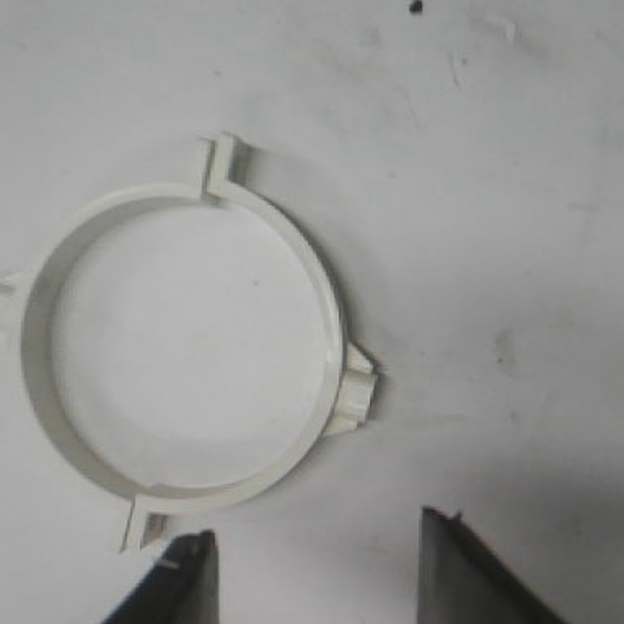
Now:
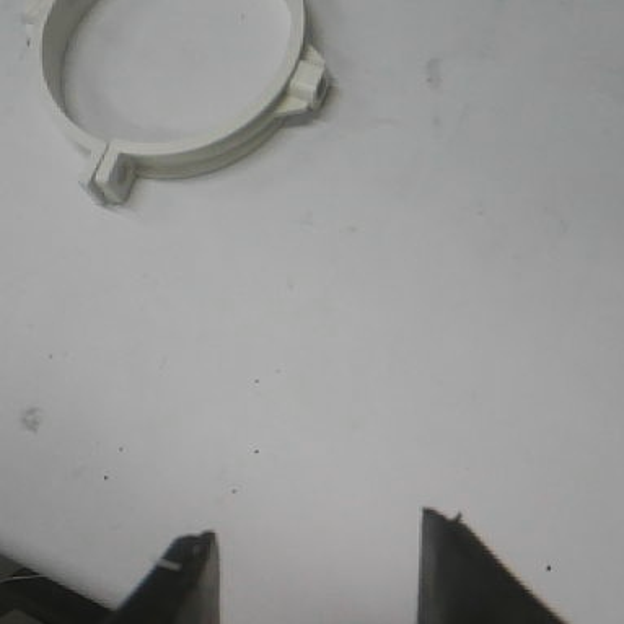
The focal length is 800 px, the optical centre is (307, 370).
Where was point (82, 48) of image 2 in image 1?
[68, 334]
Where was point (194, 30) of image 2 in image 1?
[200, 300]
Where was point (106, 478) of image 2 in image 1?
out of view
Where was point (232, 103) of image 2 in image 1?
[262, 398]
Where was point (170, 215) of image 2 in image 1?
hidden
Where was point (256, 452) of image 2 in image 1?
out of view
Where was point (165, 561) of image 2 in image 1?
on the gripper
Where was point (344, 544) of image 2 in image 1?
out of view
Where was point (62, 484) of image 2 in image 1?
out of view
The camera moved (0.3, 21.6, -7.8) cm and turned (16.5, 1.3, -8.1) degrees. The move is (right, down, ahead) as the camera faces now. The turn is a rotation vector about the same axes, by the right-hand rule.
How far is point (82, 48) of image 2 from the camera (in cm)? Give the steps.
In image 1: (68, 334)
Lens distortion: small
With the camera's turn undone = (68, 334) rotated by (-16.5, -1.3, 8.1) degrees = (33, 532)
Disparity in y = 532 - 48 = 484 px
Pixels from centre = 532 - 370 = 162 px
Depth = (focal length · move down - pixels from centre · move ahead) / disparity = (800 · 21.6 - 162 · (-7.8)) / 484 = (17280 - (-1263.6)) / 484 = 18543.6 / 484 = 38.3 cm
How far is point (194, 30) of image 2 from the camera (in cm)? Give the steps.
In image 1: (200, 300)
Lens distortion: small
With the camera's turn undone = (200, 300) rotated by (-16.5, -1.3, 8.1) degrees = (174, 516)
Disparity in y = 516 - 30 = 486 px
Pixels from centre = 516 - 370 = 146 px
Depth = (focal length · move down - pixels from centre · move ahead) / disparity = (800 · 21.6 - 146 · (-7.8)) / 486 = (17280 - (-1138.8)) / 486 = 18418.8 / 486 = 37.9 cm
